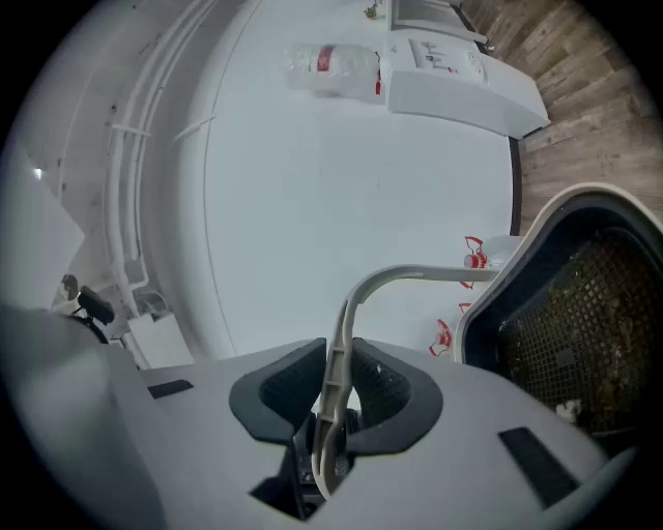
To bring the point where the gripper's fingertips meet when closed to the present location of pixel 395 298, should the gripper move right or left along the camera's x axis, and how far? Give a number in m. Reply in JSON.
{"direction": "right", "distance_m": 0.328}

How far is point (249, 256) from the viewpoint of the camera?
94.6cm

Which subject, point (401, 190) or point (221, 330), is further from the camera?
point (221, 330)

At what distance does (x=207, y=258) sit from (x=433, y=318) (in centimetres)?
162.2

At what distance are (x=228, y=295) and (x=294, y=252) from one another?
0.714 metres

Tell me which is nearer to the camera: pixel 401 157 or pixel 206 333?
pixel 401 157

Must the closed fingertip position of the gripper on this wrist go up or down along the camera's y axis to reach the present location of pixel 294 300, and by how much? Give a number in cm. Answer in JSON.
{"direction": "down", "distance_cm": 17.8}

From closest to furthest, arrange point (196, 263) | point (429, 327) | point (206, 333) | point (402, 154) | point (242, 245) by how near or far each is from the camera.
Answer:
point (402, 154)
point (429, 327)
point (242, 245)
point (196, 263)
point (206, 333)

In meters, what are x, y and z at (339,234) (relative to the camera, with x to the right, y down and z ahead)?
(0.022, -0.153, 0.801)

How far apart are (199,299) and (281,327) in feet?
3.092

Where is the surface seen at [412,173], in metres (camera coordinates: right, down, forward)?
(0.379, -0.442, 0.655)

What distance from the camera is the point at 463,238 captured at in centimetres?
66.7

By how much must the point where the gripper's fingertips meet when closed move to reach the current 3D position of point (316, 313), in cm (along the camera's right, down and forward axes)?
(-10.7, 25.2, 83.2)

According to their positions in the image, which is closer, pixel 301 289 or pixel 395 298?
pixel 395 298

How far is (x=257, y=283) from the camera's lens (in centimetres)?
98.0

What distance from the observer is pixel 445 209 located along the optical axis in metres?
0.657

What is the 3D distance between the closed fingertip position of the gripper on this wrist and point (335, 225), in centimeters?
73.2

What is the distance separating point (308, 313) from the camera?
3.119 feet

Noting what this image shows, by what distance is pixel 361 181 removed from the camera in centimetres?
71.8

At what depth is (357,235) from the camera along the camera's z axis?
78.1cm

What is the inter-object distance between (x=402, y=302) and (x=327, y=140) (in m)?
0.953

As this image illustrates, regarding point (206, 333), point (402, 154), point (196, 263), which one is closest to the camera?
point (402, 154)

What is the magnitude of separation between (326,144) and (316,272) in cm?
70.2

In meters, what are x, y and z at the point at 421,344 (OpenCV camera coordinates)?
(0.519, 0.485, 0.814)

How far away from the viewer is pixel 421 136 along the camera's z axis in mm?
593

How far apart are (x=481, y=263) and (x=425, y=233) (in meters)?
0.328

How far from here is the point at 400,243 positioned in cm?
74.6
